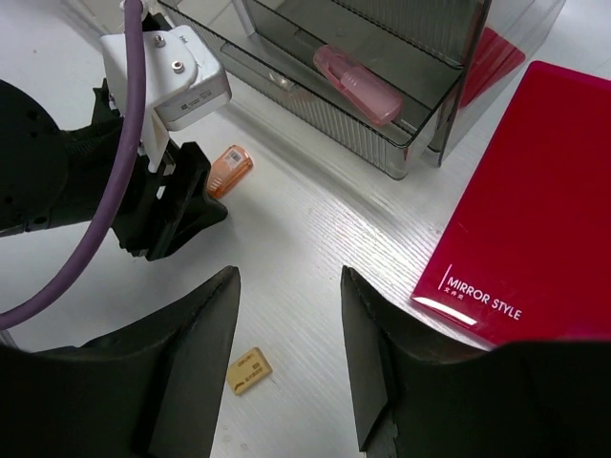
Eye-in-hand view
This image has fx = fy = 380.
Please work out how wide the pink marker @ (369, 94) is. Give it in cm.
roughly 2.5 cm
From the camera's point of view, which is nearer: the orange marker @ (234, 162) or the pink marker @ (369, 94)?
the pink marker
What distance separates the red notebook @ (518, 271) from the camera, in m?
roughly 0.271 m
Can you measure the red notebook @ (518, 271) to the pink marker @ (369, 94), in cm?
roughly 16.8 cm
